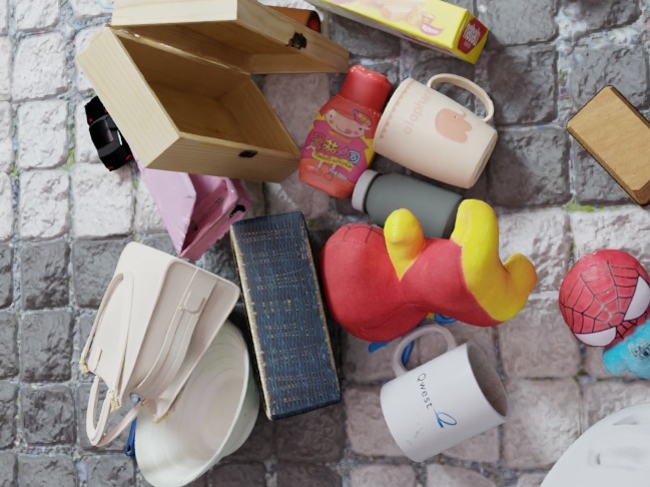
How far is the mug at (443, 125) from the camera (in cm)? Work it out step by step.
Endpoints: (387, 103), (493, 150)
True size ~ 11.5 cm
Size in pixels = sqrt((493 - 387)**2 + (150 - 103)**2) = 116 px
Focal length ~ 920 px
Depth = focal length * true size / size in pixels = 920 * 11.5 / 116 = 91.2 cm
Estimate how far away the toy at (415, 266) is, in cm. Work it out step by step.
Endpoints: (324, 293), (532, 263)
True size ~ 19.7 cm
Size in pixels = sqrt((532 - 324)**2 + (293 - 263)**2) = 210 px
Depth = focal length * true size / size in pixels = 920 * 19.7 / 210 = 86.3 cm
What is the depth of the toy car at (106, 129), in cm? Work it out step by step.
Endpoints: (86, 102), (122, 166)
True size ~ 8.4 cm
Size in pixels = sqrt((122 - 86)**2 + (166 - 102)**2) = 73 px
Depth = focal length * true size / size in pixels = 920 * 8.4 / 73 = 105.9 cm
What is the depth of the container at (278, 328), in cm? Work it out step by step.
Endpoints: (266, 215), (307, 413)
True size ~ 19.9 cm
Size in pixels = sqrt((307 - 266)**2 + (413 - 215)**2) = 202 px
Depth = focal length * true size / size in pixels = 920 * 19.9 / 202 = 90.6 cm
